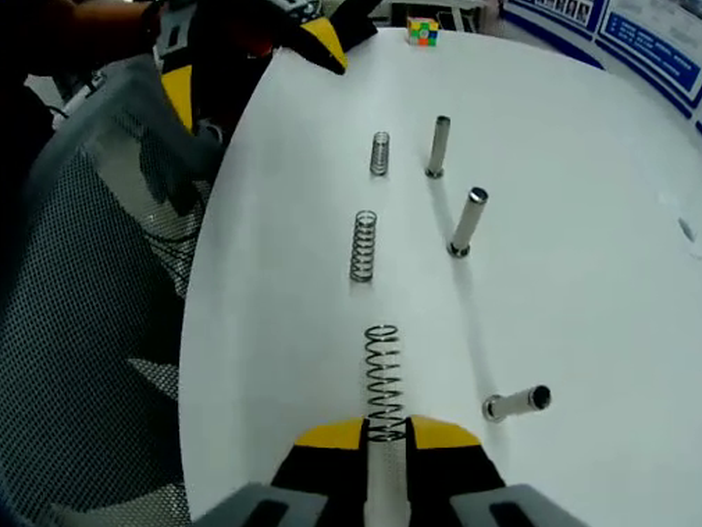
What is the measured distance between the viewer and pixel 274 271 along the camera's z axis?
0.682 feet

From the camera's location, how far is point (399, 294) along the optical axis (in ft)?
0.625

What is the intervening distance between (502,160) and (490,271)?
5.45 inches

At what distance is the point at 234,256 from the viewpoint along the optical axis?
0.718 feet

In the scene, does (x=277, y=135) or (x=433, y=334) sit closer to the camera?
(x=433, y=334)

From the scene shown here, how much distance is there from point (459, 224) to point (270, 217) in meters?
0.148

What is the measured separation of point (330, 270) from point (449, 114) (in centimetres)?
24.4

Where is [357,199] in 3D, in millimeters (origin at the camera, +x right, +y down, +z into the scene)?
(5, -52, 237)

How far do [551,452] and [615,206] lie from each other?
0.876ft

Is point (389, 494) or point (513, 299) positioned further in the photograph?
point (513, 299)

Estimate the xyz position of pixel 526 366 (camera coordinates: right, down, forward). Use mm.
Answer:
(111, 66, 155)

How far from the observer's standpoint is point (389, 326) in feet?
0.581

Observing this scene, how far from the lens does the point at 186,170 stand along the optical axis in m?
0.282

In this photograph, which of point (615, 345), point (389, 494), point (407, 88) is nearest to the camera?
point (389, 494)

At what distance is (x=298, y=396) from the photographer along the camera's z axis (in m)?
0.161

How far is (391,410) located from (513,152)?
0.911 feet

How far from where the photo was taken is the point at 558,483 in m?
0.110

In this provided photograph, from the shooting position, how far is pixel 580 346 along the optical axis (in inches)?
6.10

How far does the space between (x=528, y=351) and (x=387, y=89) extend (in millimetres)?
353

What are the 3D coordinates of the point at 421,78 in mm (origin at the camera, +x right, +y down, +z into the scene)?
(95, -276, 365)

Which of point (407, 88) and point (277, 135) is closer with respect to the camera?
point (277, 135)

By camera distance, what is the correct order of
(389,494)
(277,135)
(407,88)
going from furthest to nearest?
1. (407,88)
2. (277,135)
3. (389,494)

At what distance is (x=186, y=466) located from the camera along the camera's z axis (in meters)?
0.139
